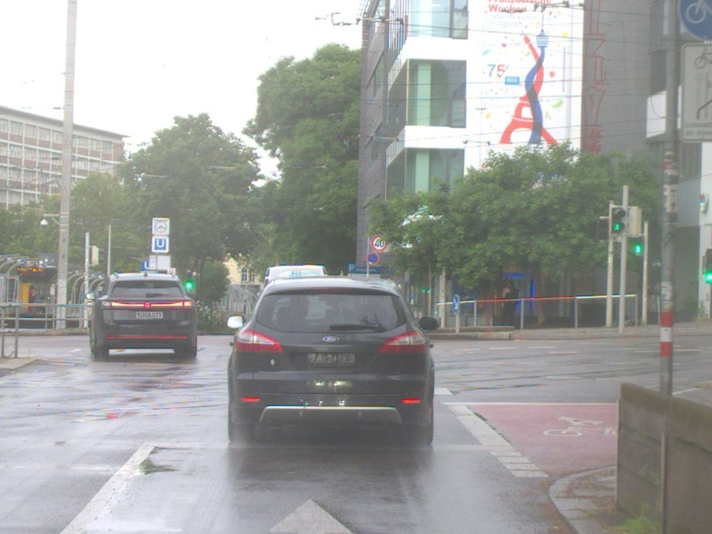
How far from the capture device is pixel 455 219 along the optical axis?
77.6 metres

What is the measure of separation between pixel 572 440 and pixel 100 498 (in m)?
7.11

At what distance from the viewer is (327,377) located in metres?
19.0

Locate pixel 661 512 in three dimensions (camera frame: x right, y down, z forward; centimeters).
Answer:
(164, 131, 1239)

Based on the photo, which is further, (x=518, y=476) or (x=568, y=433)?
(x=568, y=433)

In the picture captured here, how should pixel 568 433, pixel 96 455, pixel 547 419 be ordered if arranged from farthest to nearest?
pixel 547 419 > pixel 568 433 > pixel 96 455

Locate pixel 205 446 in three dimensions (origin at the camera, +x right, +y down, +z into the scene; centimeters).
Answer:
(-125, 148, 1908)

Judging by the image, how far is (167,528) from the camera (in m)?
13.0

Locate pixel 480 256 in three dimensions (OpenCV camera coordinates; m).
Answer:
(3.96, -0.34, 73.39)

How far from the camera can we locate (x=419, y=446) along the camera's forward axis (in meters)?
19.3

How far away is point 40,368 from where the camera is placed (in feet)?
113

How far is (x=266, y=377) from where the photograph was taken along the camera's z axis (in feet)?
63.0

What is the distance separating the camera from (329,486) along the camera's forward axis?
52.1 feet

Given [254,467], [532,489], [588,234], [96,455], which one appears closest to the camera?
[532,489]

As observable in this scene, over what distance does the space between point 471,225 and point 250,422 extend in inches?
2165

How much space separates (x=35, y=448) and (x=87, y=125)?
2219 inches

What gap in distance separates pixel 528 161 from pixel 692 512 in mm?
62841

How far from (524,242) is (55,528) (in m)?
60.9

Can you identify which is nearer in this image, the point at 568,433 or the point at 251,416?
the point at 251,416

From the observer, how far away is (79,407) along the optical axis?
24474 millimetres

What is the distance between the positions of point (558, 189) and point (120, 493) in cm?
5949

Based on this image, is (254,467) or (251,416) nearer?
(254,467)

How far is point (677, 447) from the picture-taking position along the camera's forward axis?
12.6 meters
